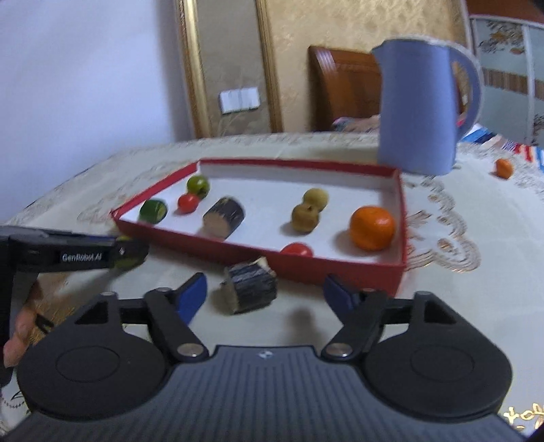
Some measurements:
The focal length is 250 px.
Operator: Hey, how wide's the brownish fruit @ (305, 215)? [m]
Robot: Best guess: 0.028 meters.
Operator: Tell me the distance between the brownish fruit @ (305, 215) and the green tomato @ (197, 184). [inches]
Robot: That's roughly 6.8 inches.
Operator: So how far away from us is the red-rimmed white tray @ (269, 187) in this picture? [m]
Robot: The depth is 0.360 meters.
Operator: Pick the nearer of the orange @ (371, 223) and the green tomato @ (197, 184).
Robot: The orange is in front.
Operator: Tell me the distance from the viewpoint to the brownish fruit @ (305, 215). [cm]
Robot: 24.4 centimeters from the camera.
